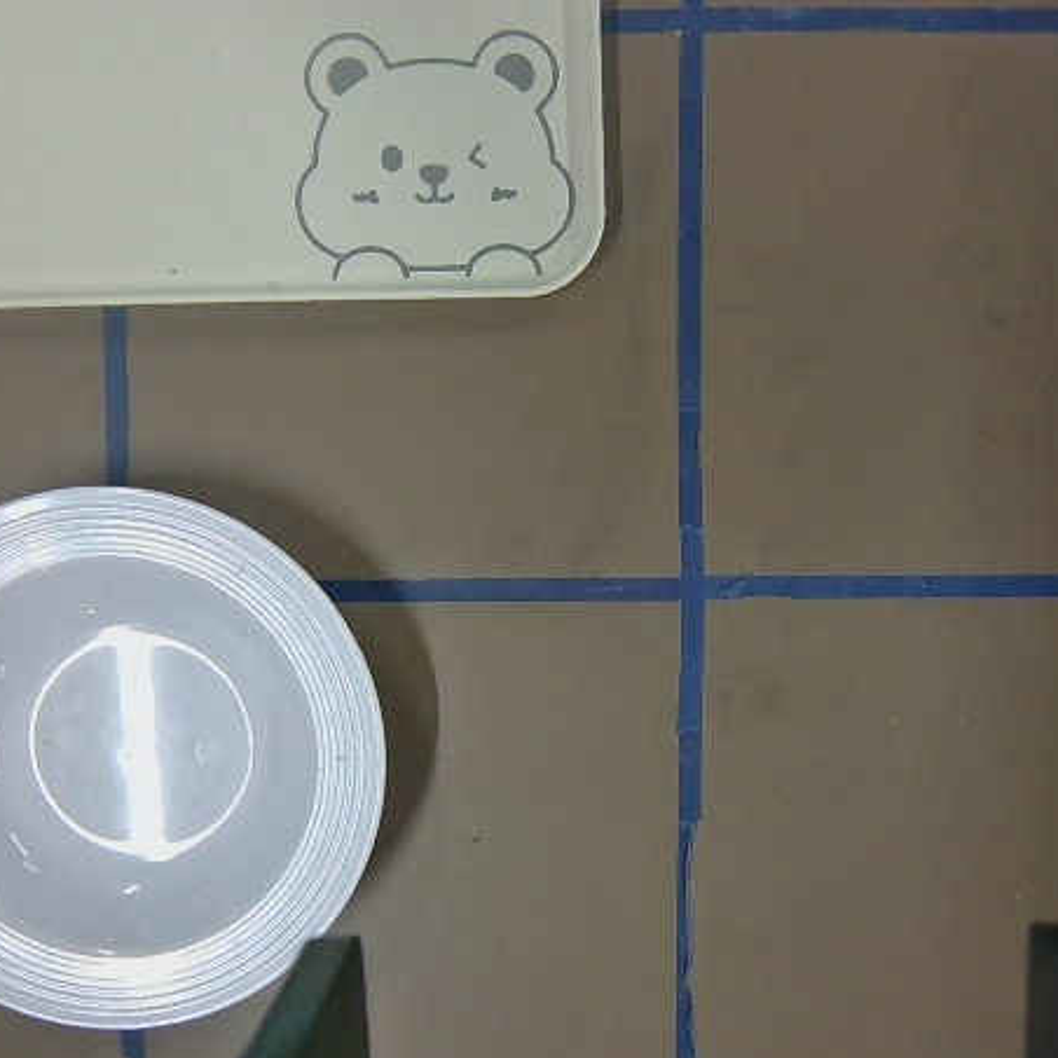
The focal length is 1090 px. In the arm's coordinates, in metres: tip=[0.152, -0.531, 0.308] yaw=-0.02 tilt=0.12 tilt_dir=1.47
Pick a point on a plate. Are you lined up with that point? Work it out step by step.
Plate: at (122, 738)
Where the gripper would land: (633, 698)
Offset right in the image ≈ -0.221 m
Offset up in the image ≈ -0.012 m
Image right, in the arm's axes = (cos(yaw), sin(yaw)) = (cos(-0.02), sin(-0.02)) = (1.000, -0.020)
Image up, in the arm's axes = (-sin(yaw), cos(yaw)) = (0.020, 1.000)
Move = offset right × image right + offset up × image up = -0.221 × (1.000, -0.020) + (-0.012) × (0.020, 1.000) = (-0.221, -0.008) m
New position = tip + move = (0.152, -0.531) + (-0.221, -0.008) = (-0.069, -0.539) m
Distance to move = √((-0.221)² + (-0.008)²) = 0.221 m
Lined up (within 0.02 m)? 0.221 ≥ 0.02, so no
